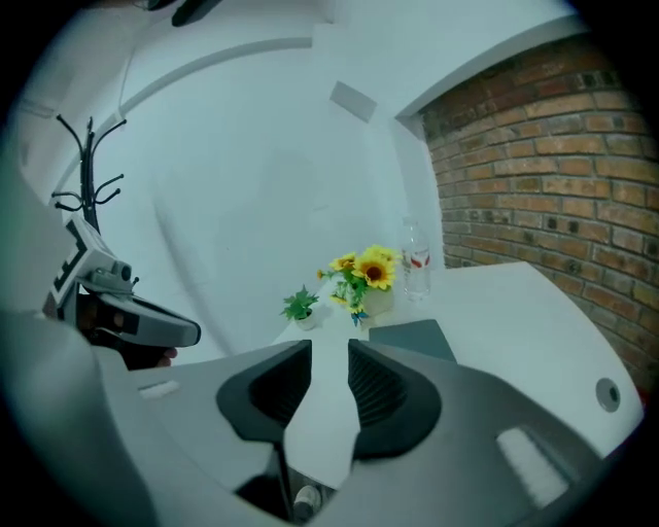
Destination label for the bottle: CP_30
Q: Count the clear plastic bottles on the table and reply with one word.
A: One
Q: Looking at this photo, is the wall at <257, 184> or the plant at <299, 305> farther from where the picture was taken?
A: the wall
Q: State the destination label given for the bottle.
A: CP_30
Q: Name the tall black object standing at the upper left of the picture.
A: It is a black coat rack with curved hooks.
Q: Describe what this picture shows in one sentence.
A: A gripper with two black fingers faces a white table holding yellow sunflowers, a small green plant and a clear bottle, with a white wall and a brick wall behind.
